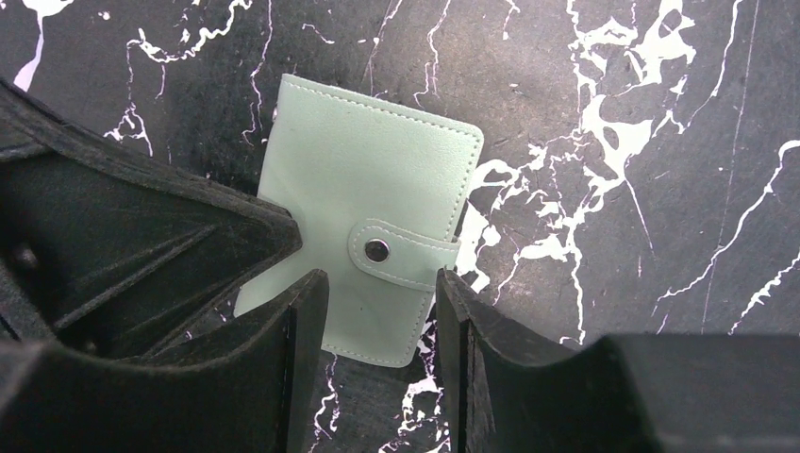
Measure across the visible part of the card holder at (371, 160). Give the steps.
True size ≈ 10.3 cm
Edges: (327, 349), (384, 101)
Size in the image = √((384 − 327)² + (349 − 101)²) = 254 px
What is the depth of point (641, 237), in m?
0.166
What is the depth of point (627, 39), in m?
0.147
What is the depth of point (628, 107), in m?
0.153
